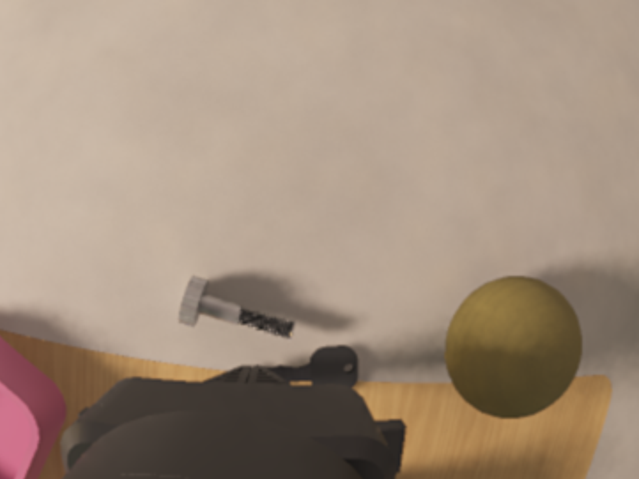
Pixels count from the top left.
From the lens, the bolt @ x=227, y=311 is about 14.3 centimetres away.
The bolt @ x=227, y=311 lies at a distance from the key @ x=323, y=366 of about 4.6 centimetres.
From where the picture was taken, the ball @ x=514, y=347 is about 11.8 centimetres away.
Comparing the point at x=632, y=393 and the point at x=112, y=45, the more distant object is the point at x=632, y=393.
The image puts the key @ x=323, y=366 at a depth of 15.8 centimetres.
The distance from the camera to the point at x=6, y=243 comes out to 14.2 centimetres.
